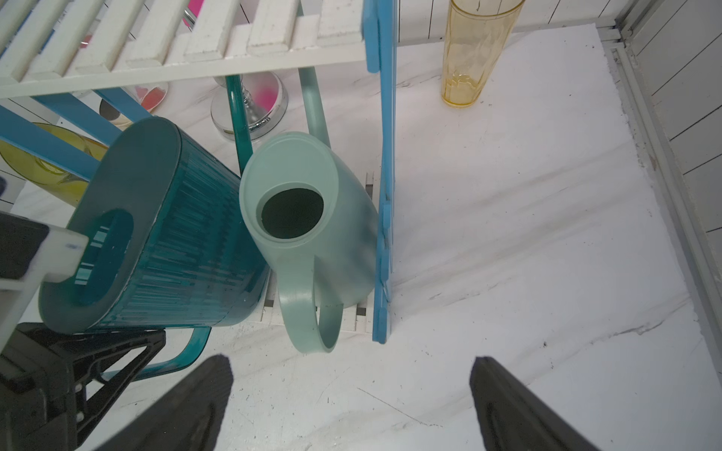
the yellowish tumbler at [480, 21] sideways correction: 14.2 cm to the right
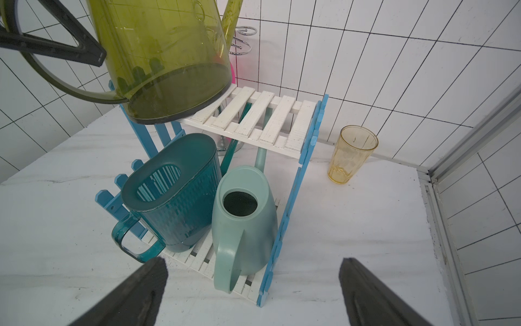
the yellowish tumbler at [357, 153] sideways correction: 23.3 cm to the right
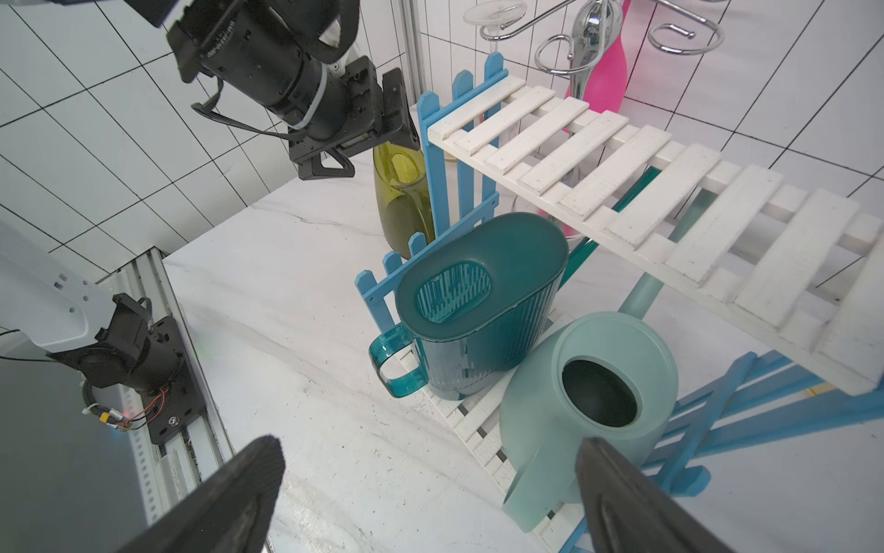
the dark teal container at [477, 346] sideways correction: 3.7 cm to the right
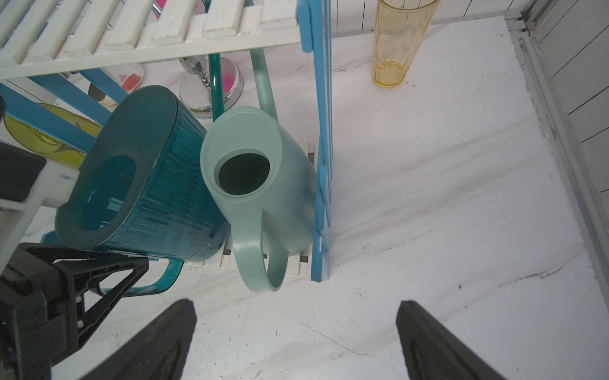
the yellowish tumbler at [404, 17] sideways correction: 14.4 cm to the right
